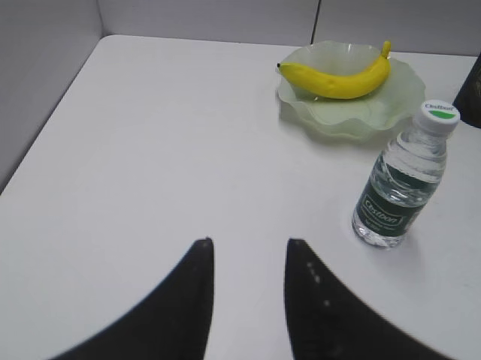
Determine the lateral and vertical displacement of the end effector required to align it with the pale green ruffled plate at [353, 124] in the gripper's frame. right by 142 mm, down by 46 mm
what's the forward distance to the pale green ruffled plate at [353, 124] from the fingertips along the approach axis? about 372 mm
